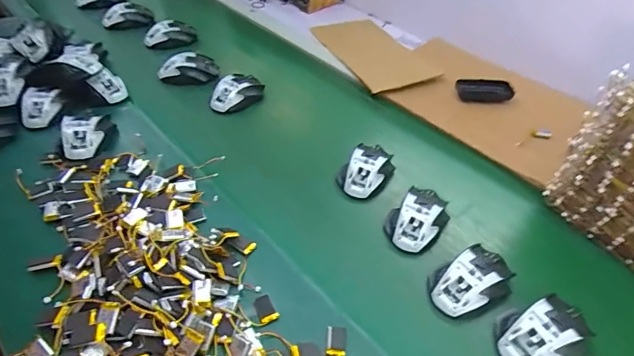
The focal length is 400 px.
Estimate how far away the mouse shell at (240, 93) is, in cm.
79.3
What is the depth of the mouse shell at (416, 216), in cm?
58.1
